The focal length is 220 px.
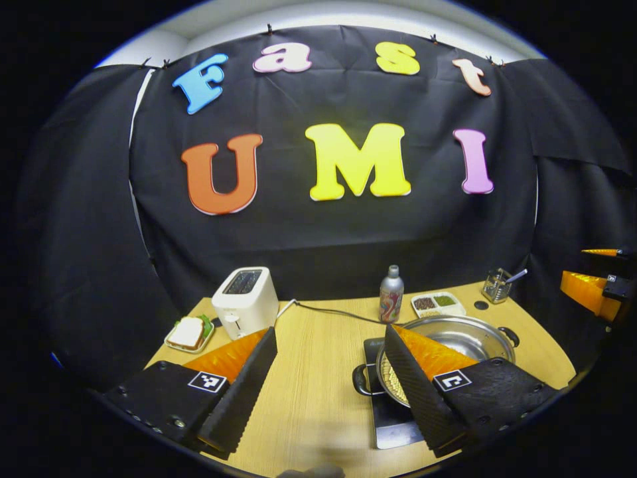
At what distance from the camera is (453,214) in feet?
2.07

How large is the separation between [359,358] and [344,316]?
17.7 centimetres

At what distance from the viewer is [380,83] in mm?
521

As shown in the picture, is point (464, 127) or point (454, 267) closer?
point (464, 127)

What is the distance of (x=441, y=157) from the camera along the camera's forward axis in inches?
23.05

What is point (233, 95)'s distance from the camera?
0.54 m

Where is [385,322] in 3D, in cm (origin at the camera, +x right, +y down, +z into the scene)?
(18.2, 26.2, 52.0)

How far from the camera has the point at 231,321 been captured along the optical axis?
43.8 centimetres

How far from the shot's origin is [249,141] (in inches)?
23.74

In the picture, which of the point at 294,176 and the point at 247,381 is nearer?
the point at 247,381

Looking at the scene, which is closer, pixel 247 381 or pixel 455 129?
pixel 247 381

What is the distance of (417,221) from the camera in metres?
0.65

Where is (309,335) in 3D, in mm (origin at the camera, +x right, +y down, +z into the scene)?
(-27, 290, 510)

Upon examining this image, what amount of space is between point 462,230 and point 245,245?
78.8 cm

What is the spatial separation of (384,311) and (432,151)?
0.61 m

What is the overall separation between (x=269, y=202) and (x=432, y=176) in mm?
547

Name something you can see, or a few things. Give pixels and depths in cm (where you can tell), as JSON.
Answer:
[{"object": "black induction cooktop", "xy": [395, 425]}, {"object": "steel pot", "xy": [472, 333], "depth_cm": 30.0}, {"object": "wooden table", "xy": [316, 372], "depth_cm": 38.2}, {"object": "sandwich", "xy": [188, 332], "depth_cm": 46.2}, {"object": "white toaster", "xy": [244, 301], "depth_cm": 44.6}, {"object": "wire utensil holder", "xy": [497, 283]}]

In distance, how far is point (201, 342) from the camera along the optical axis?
45.1 centimetres
